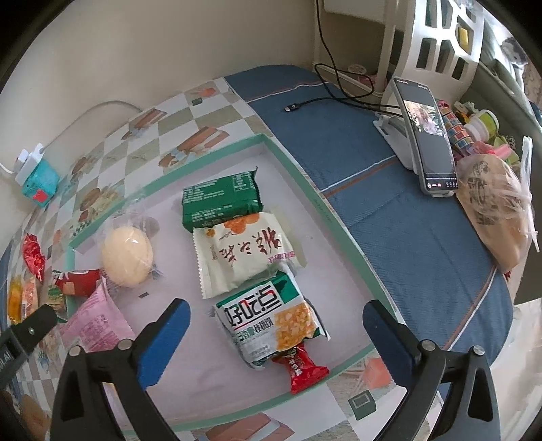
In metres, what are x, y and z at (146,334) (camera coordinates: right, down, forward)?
(-0.053, 0.040, 0.069)

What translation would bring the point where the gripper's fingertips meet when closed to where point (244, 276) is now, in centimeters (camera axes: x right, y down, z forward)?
(-2.4, -0.8, 2.7)

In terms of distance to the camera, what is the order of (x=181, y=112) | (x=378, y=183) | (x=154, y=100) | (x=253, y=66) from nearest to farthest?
(x=378, y=183) < (x=181, y=112) < (x=154, y=100) < (x=253, y=66)

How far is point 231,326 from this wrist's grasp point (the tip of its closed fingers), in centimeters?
4.0

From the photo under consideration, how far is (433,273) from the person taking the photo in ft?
0.542

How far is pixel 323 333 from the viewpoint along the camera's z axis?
12.9cm

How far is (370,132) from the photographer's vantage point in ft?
0.825

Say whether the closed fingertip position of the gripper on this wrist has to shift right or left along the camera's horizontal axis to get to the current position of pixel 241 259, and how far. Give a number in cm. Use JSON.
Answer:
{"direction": "left", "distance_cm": 2.7}

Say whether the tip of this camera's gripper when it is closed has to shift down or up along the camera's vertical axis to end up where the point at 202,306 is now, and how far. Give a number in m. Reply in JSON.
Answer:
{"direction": "down", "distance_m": 0.021}

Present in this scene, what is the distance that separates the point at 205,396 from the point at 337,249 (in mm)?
172

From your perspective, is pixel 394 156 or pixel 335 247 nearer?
pixel 335 247

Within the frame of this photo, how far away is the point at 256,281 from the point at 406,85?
29.9 cm

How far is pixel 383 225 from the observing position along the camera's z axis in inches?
7.47

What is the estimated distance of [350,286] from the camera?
0.538ft

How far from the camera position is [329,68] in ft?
1.138

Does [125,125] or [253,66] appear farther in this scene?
[253,66]

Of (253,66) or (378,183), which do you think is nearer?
(378,183)

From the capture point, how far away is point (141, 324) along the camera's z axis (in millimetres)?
157

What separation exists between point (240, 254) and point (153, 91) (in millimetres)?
430

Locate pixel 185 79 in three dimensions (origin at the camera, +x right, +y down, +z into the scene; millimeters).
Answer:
(-195, -348, 325)

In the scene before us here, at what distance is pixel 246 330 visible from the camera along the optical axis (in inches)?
5.14

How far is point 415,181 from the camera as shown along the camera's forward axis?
0.212m

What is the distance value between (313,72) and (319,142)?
272 mm

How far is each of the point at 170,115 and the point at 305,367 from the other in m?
0.419

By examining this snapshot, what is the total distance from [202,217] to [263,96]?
0.866 feet

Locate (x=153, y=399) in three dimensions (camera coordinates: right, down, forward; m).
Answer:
(-0.113, 0.150, 0.126)

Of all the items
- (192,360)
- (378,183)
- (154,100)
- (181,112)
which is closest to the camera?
(192,360)
